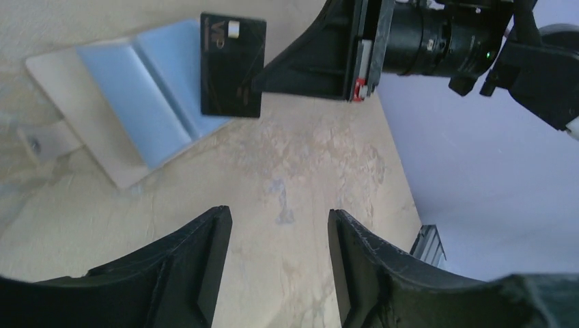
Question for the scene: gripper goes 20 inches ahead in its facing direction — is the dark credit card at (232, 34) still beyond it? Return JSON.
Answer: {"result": false}
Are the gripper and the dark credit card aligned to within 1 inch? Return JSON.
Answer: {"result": false}
